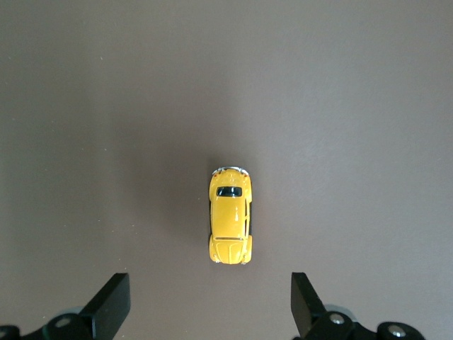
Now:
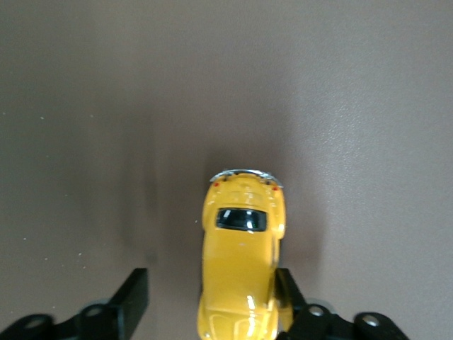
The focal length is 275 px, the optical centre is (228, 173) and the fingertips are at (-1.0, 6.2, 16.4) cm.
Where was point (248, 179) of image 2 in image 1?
[231, 172]
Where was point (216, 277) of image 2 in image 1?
[218, 222]
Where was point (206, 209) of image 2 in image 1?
[210, 189]
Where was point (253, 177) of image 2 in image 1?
[234, 170]
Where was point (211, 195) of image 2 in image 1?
[213, 181]
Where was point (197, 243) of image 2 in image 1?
[202, 212]
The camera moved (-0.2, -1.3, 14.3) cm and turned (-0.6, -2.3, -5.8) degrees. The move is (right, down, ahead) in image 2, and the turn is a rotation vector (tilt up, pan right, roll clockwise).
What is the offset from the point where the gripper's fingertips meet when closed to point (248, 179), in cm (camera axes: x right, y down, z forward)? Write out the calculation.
In image 1: (231, 172)
Lens distortion: small
Corrected for the turn = (231, 172) rotated by (0.6, 2.3, 5.8) degrees = (242, 170)
Disparity in y = 170 - 179 = -9 px, too small to triangulate
Depth by eye ≈ 14.5 cm
Right of the camera = (x - centre x) * depth / focal length = (248 - 228) * 14.5 / 275 = 1.1 cm
Down from the camera = (y - centre y) * depth / focal length = (179 - 173) * 14.5 / 275 = 0.3 cm
From the fingertips = (right, down, depth) - fingertips = (1.1, 0.3, 14.5) - (-1.0, 6.2, 16.4) = (2.1, -5.9, -1.9) cm
Would the fingertips close on that exact spot? no
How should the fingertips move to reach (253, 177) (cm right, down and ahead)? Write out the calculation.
In image 1: (234, 170)
Lens distortion: too large to triangulate
Depth by eye ≈ 14.8 cm
Right of the camera = (x - centre x) * depth / focal length = (253 - 228) * 14.8 / 275 = 1.3 cm
Down from the camera = (y - centre y) * depth / focal length = (177 - 173) * 14.8 / 275 = 0.2 cm
From the fingertips = (right, down, depth) - fingertips = (1.3, 0.2, 14.8) - (-1.0, 6.2, 16.4) = (2.3, -6.0, -1.6) cm
Would the fingertips close on that exact spot? no
